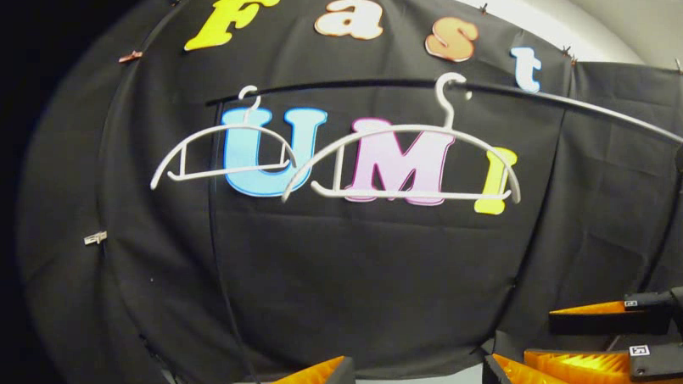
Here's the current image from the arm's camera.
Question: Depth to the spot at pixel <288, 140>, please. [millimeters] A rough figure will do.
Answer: 808

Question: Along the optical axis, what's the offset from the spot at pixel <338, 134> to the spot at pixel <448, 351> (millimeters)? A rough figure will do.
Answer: 182

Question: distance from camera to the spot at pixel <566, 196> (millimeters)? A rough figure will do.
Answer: 854

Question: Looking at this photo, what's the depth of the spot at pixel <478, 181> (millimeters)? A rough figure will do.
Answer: 900

